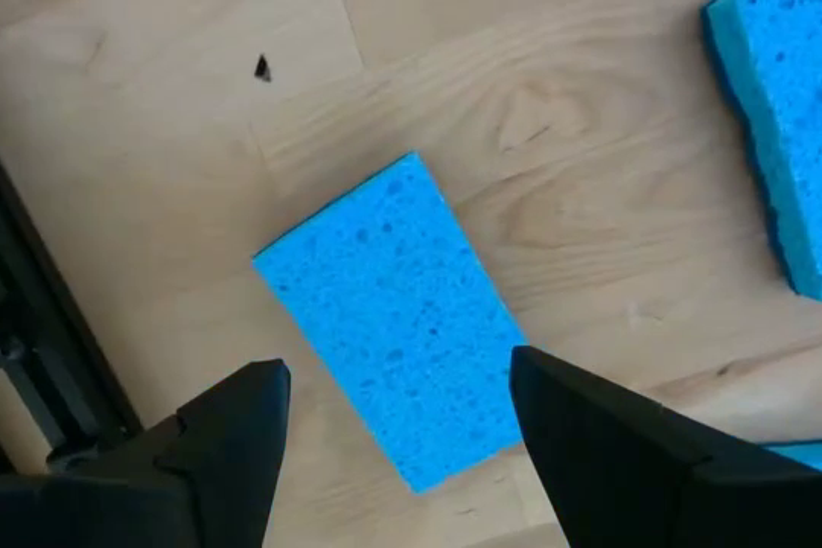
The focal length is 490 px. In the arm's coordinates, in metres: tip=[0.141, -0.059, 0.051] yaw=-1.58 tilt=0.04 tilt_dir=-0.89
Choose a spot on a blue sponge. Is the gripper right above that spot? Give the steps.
Blue sponge: pixel (375, 276)
Spot straight below the gripper: (377, 284)
Gap right in the picture ≈ -0.001 m
Gap up in the picture ≈ 0.002 m
Picture right, in the arm's axes = (cos(yaw), sin(yaw)) = (cos(-1.58), sin(-1.58)) = (-0.009, -1.000)
Picture up, in the arm's axes = (-sin(yaw), cos(yaw)) = (1.000, -0.009)
Move = gap right × picture right + gap up × picture up = -0.001 × (-0.009, -1.000) + 0.002 × (1.000, -0.009) = (0.002, 0.001) m
Goal = tip + move = (0.141, -0.059) + (0.002, 0.001) = (0.143, -0.058) m
Distance to move = √(0.002² + 0.001²) = 0.002 m
Lined up (within 0.02 m)? 0.002 < 0.02, so yes
